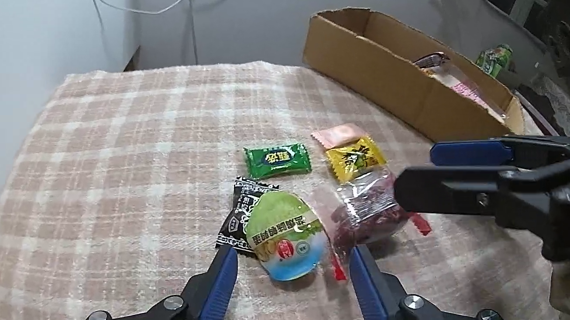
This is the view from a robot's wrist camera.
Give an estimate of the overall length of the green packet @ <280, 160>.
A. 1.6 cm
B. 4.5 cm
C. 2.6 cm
B

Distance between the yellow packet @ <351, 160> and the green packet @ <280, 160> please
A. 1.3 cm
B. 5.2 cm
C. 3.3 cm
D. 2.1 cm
B

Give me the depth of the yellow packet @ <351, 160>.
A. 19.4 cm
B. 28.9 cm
A

